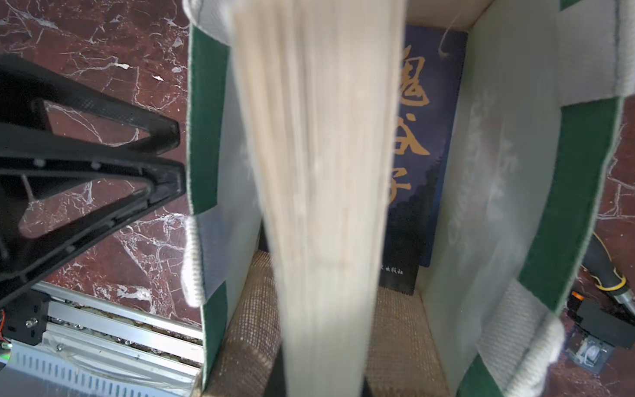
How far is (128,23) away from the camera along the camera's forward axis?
363 mm

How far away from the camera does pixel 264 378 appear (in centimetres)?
7.5

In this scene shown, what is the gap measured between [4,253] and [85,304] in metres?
0.408

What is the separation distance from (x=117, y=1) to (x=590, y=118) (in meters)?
0.494

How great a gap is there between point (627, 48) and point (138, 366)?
558 millimetres

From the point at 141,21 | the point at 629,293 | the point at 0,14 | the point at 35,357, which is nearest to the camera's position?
the point at 629,293

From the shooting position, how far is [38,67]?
0.434 ft

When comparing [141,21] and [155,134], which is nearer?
[155,134]

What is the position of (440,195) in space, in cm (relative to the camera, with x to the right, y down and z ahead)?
(10.4, -0.4, 25.2)

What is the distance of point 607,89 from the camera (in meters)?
0.109

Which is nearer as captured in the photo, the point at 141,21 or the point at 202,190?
the point at 202,190

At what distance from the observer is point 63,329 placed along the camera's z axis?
437 millimetres

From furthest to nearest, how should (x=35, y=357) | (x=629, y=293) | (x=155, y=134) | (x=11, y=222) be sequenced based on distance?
(x=35, y=357) → (x=629, y=293) → (x=155, y=134) → (x=11, y=222)

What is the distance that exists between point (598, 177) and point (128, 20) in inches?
19.05

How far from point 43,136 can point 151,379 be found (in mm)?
439

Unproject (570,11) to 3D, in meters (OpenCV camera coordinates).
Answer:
(0.108, -0.075, 0.120)

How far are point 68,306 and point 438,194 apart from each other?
520 millimetres

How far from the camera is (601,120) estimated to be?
0.365 ft

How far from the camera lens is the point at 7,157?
0.307ft

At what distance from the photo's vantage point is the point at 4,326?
440 mm

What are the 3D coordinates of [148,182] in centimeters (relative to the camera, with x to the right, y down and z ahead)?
(-7.1, -0.7, 12.2)

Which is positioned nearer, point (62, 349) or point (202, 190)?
point (202, 190)

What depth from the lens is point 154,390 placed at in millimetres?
429
